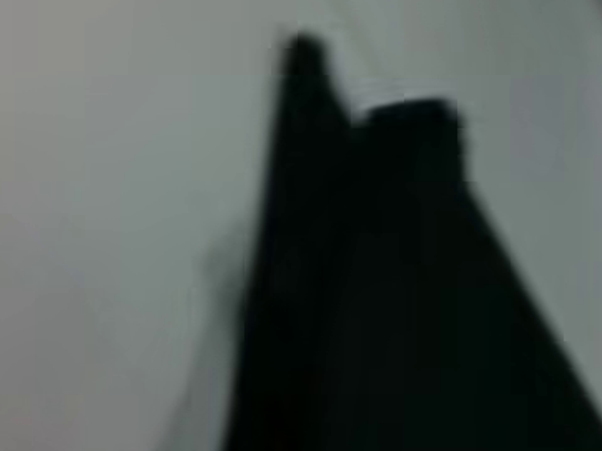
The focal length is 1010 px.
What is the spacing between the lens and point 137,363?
24.0 cm

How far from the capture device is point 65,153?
24.3 cm

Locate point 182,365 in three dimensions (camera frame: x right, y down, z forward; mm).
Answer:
(-30, 36, 255)

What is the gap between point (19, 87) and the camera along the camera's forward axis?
23.5cm

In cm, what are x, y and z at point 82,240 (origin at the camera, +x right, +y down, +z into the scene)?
(-5.1, 0.4, 23.7)

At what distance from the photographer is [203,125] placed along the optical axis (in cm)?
30.8

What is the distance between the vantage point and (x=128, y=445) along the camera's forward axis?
0.227 m

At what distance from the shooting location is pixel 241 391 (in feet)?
0.880

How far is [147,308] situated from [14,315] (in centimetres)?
4.8

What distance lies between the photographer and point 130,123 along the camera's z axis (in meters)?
0.273

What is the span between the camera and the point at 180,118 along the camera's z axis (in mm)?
297

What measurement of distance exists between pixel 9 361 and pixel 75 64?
8.9 centimetres

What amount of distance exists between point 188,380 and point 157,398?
0.052ft

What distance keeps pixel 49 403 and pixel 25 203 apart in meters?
0.045

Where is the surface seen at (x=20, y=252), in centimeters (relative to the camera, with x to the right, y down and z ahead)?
(-6.0, 0.6, 21.6)

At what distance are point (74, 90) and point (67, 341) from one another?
0.069 m

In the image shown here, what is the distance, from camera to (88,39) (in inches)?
10.59
